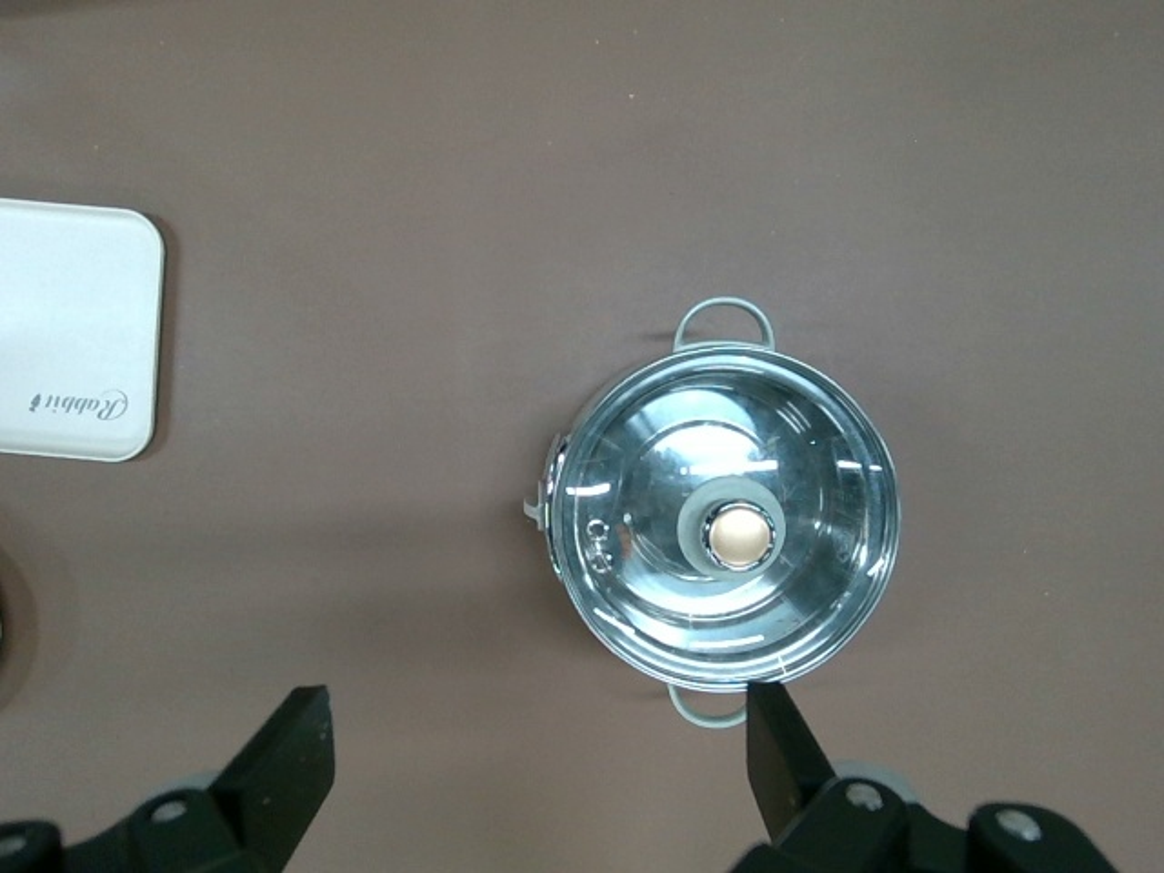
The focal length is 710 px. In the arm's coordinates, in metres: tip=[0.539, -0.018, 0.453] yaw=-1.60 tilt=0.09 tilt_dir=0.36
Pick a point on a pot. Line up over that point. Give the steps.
Pot: pixel (717, 510)
Where the gripper would land: (584, 507)
Error right in the picture ≈ 0.085 m
Error up in the picture ≈ 0.005 m
Picture right, in the arm's axes = (cos(yaw), sin(yaw)) = (cos(-1.60), sin(-1.60)) = (-0.029, -1.000)
Picture up, in the arm's axes = (-sin(yaw), cos(yaw)) = (1.000, -0.029)
Move = error right × picture right + error up × picture up = 0.085 × (-0.029, -1.000) + 0.005 × (1.000, -0.029) = (0.003, -0.085) m
Target = tip + move = (0.539, -0.018) + (0.003, -0.085) = (0.542, -0.103) m
Distance to move = √(0.003² + (-0.085)²) = 0.085 m
Lined up to begin with (within 0.02 m)? 0.085 ≥ 0.02, so no
